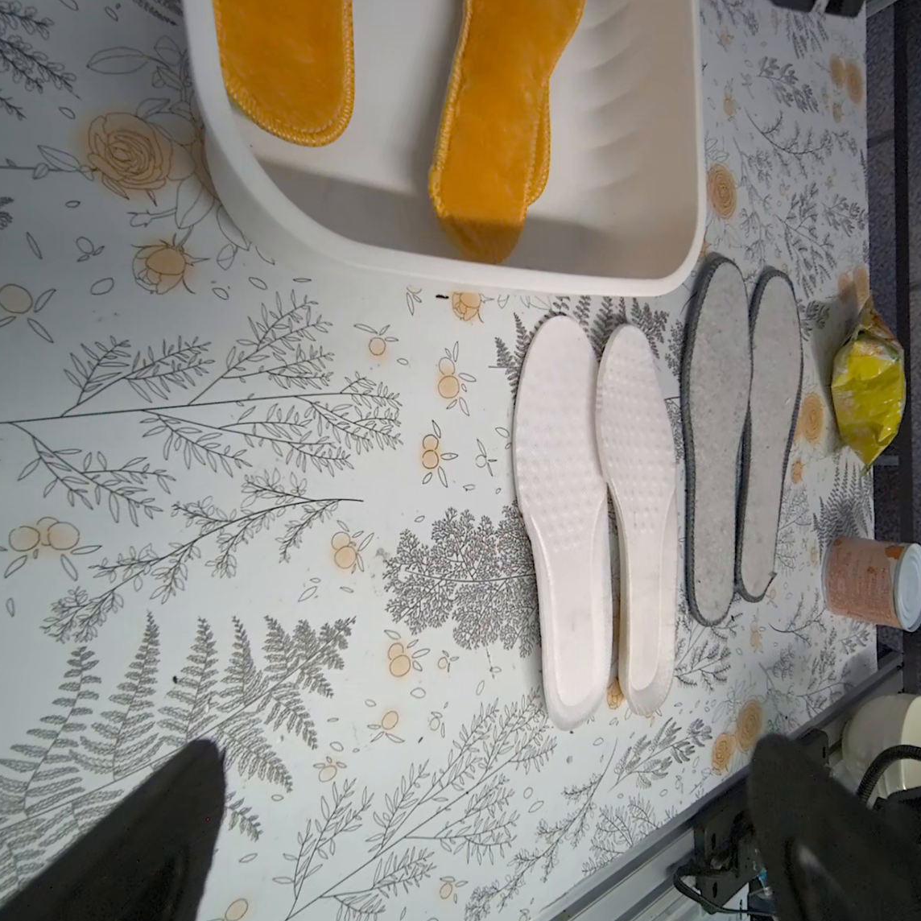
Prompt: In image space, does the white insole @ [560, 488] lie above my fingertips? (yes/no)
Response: Yes

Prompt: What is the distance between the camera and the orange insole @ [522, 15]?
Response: 28 cm

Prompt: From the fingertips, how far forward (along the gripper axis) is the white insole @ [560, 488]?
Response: 21 cm

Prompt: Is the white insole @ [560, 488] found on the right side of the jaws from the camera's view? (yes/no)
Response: Yes

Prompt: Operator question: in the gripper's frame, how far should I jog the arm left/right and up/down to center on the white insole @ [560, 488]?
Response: Right: 5 cm, then down: 7 cm

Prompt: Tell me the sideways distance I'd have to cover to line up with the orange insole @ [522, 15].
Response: Right: 2 cm

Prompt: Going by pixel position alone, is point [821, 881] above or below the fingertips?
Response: Below

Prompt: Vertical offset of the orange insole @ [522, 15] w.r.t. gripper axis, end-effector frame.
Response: Up: 15 cm

